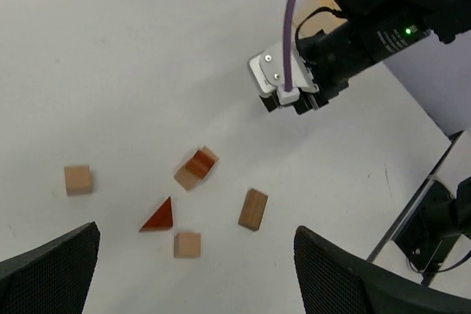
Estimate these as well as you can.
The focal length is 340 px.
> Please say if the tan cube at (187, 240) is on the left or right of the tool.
It's left for the tan cube at (187, 240).
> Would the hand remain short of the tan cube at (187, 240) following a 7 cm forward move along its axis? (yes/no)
Yes
